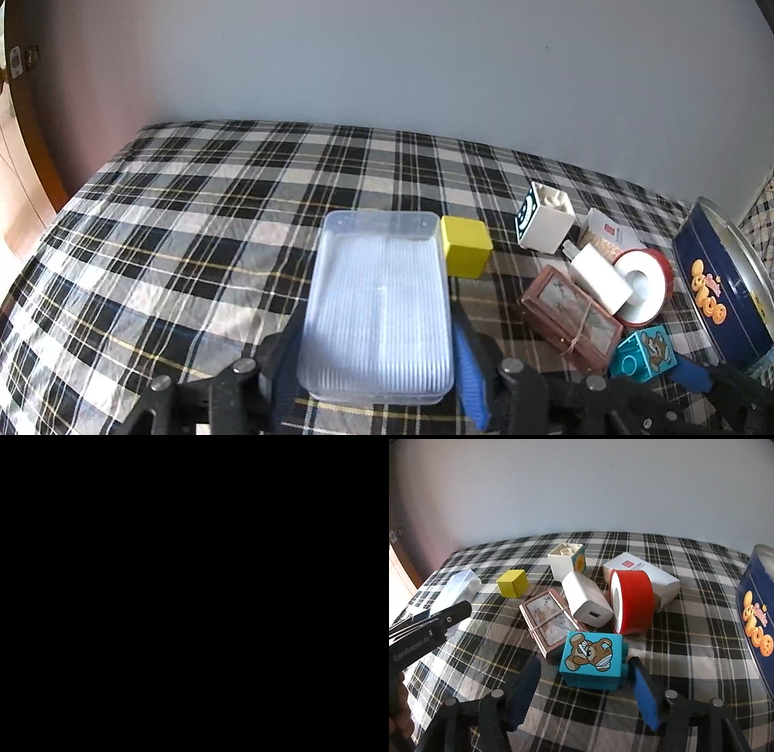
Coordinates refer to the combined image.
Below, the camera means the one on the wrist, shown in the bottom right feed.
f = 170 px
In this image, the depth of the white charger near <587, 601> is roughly 12.8 cm.
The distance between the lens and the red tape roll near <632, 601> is 10.9 cm.
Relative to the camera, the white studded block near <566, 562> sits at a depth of 18.2 cm.
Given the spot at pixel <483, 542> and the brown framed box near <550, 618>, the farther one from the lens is the spot at pixel <483, 542>.
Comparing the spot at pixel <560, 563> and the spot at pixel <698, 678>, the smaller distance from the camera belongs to the spot at pixel <698, 678>.
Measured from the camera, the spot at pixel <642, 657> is 12.5 cm away.
